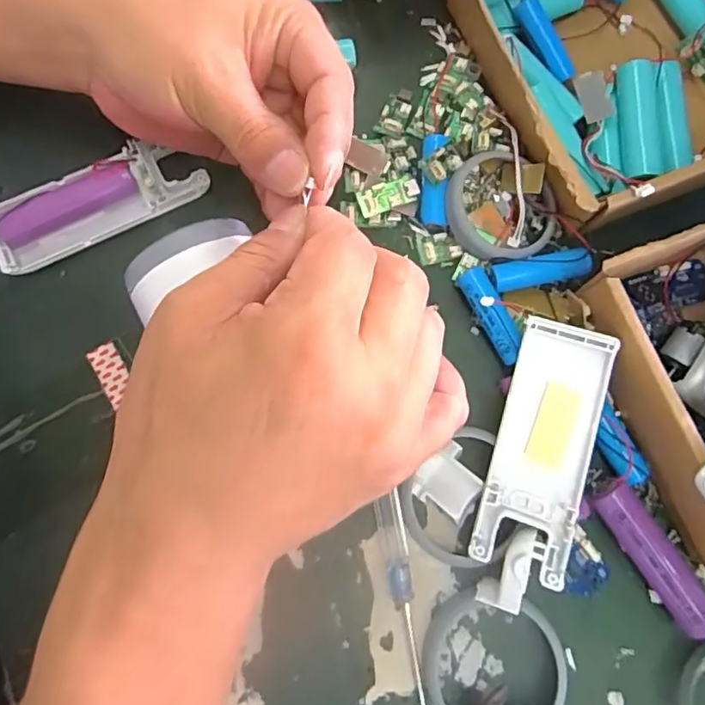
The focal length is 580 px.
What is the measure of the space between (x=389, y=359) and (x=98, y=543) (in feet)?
0.342

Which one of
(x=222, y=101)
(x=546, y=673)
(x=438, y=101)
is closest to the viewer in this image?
(x=222, y=101)

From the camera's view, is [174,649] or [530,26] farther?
[530,26]

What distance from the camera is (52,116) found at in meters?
0.297

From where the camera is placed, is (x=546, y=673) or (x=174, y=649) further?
(x=546, y=673)

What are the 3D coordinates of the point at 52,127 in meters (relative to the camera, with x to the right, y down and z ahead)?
(-0.161, -0.122, 0.297)

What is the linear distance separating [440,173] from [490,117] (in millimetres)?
46

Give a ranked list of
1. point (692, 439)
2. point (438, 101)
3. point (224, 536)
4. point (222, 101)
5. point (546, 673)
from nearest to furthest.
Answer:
point (224, 536)
point (222, 101)
point (692, 439)
point (546, 673)
point (438, 101)

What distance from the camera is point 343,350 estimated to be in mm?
168

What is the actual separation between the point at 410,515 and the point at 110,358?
0.512 feet

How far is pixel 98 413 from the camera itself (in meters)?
0.278

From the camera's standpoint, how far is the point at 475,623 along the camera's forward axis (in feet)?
0.895

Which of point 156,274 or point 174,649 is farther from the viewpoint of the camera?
point 156,274

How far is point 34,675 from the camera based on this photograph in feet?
0.615

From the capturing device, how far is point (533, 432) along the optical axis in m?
0.268

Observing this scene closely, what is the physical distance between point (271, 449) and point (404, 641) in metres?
0.145

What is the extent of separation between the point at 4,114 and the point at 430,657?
1.100 feet

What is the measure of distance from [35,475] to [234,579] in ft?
0.432

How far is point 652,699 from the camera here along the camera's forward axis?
0.891ft

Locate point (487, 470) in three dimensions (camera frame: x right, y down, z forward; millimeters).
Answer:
(61, 50, 273)

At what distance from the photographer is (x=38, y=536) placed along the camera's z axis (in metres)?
0.270

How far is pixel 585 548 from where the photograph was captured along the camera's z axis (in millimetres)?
272

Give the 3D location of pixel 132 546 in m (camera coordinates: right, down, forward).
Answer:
(-0.064, 0.054, 0.184)
